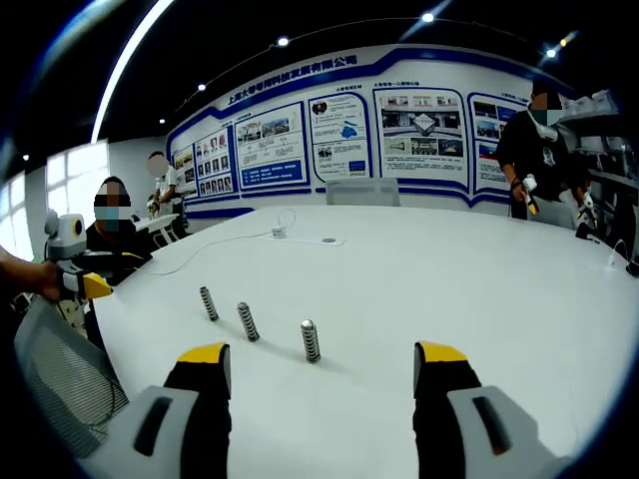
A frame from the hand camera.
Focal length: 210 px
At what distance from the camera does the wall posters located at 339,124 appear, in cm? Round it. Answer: 201 cm
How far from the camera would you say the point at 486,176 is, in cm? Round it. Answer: 156 cm
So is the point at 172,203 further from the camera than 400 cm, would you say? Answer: Nope
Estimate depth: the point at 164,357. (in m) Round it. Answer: 0.20 m
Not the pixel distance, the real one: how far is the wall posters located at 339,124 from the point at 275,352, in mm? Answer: 2321 mm
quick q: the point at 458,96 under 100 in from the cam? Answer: Yep
